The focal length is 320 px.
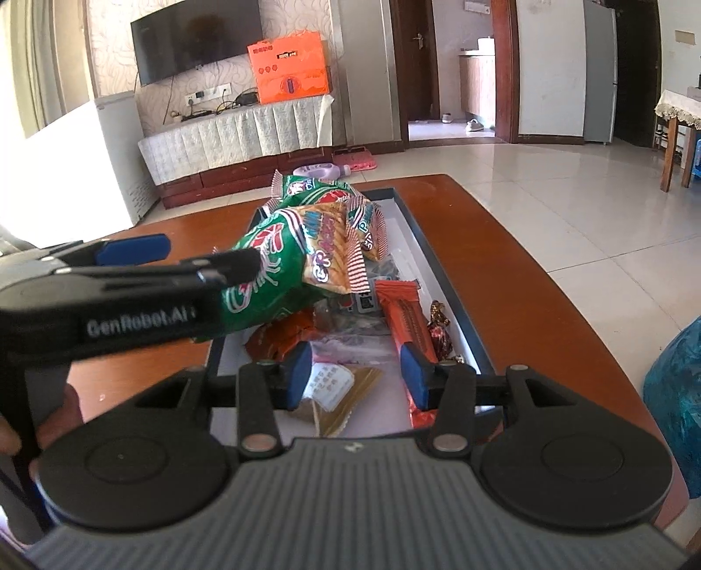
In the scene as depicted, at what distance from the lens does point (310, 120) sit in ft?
5.42

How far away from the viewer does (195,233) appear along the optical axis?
43.7cm

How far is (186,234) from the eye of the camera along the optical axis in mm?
437

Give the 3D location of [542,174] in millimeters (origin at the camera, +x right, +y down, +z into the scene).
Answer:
(1135, -588, 1694)

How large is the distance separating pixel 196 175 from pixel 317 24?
125.4 centimetres

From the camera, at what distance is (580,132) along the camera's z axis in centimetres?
226.0

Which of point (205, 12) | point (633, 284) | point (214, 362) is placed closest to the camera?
point (214, 362)

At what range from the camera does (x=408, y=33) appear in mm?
2690

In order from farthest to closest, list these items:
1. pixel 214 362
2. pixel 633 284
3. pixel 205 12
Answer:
1. pixel 205 12
2. pixel 633 284
3. pixel 214 362

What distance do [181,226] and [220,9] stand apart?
1922mm

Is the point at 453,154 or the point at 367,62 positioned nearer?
the point at 367,62

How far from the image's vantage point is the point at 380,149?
2.18 metres

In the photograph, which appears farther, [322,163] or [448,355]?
[322,163]

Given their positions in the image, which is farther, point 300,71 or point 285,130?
point 285,130

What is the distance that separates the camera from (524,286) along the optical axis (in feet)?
0.91

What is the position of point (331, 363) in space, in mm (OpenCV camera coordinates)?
(-16, 58, 196)

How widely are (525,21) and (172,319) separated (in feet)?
9.29

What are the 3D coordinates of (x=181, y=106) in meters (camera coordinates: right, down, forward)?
(-1.218, -1.132, 1.798)

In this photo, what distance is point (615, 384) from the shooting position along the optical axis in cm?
17.4

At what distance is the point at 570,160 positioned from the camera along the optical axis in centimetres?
191.7

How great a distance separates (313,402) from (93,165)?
201.0cm

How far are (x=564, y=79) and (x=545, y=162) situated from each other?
98.7 cm

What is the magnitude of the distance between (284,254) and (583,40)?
322.4 centimetres
